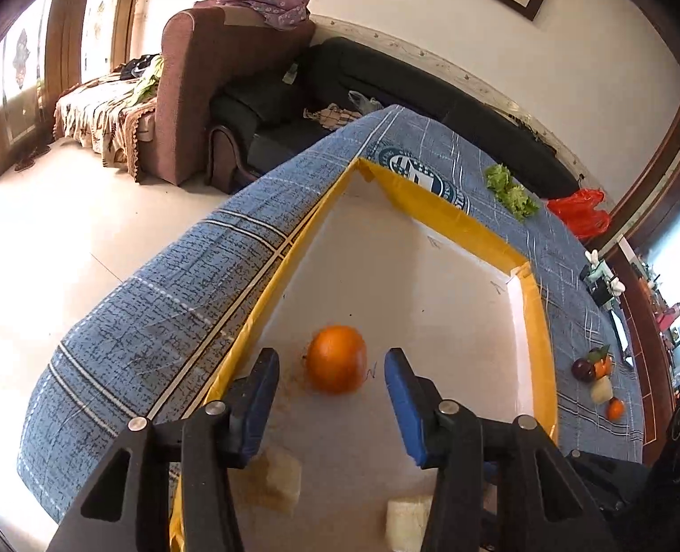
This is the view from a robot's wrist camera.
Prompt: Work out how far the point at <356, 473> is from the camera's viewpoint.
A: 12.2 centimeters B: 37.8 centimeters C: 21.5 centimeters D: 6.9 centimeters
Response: A

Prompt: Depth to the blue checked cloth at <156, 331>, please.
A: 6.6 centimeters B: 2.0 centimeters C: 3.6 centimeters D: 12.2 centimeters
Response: D

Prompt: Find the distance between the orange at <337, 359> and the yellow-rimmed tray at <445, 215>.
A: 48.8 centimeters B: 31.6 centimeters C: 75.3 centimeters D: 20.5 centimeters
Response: D

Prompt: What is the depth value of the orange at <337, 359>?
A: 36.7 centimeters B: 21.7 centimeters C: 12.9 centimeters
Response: C

